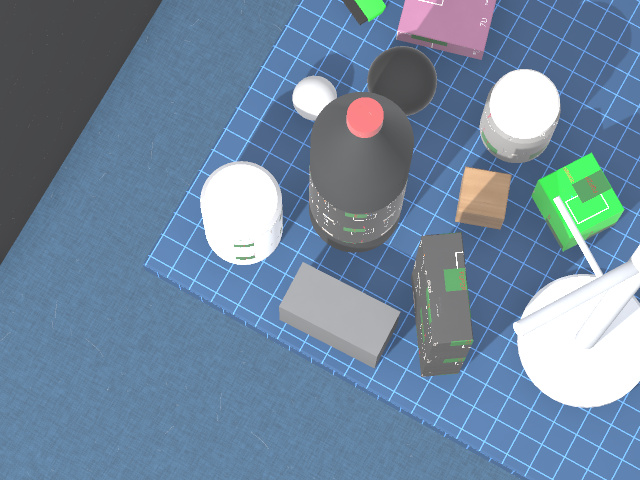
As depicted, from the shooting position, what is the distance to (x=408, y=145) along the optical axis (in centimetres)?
176.3

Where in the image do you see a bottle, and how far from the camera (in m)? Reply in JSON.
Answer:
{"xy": [359, 170], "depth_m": 1.743}

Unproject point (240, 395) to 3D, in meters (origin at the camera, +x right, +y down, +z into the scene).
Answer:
(-0.107, 0.209, 2.816)

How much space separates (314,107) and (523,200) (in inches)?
8.64

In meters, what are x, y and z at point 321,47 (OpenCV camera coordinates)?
(0.001, -0.187, 2.035)

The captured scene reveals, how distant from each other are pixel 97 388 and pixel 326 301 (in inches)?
37.98

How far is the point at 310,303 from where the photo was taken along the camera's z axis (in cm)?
191.2

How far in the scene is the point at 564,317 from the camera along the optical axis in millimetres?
1962

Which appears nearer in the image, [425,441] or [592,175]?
[592,175]

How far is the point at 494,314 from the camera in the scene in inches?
77.82

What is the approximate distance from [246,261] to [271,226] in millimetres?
92

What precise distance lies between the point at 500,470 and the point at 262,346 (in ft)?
1.183

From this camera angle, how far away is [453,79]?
202.9cm

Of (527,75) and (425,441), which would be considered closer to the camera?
(527,75)

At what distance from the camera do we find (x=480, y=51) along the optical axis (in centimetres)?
201.0

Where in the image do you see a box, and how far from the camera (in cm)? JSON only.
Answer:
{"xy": [580, 200], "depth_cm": 194.0}

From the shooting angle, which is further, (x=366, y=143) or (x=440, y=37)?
(x=440, y=37)

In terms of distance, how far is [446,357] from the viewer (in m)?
1.867

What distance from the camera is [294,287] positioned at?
6.283ft
